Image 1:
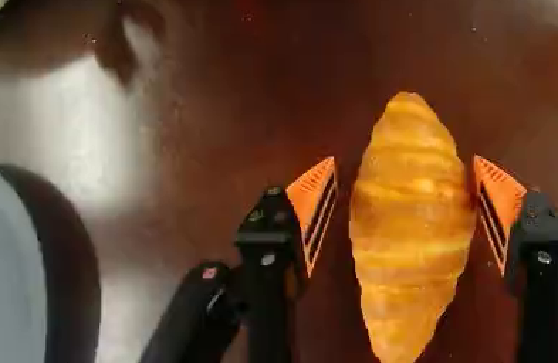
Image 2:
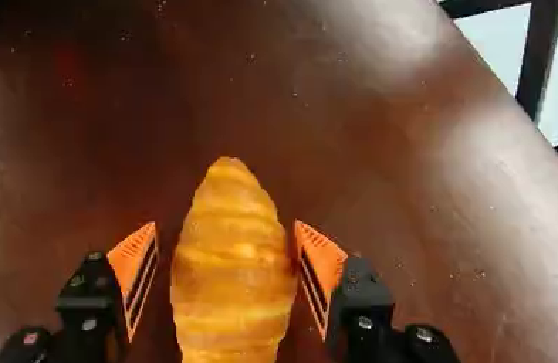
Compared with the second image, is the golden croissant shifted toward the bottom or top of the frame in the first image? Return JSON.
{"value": "top"}
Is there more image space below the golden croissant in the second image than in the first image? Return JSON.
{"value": "no"}
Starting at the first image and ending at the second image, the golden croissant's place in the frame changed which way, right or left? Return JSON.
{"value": "left"}
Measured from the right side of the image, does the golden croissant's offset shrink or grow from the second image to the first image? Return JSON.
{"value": "shrink"}
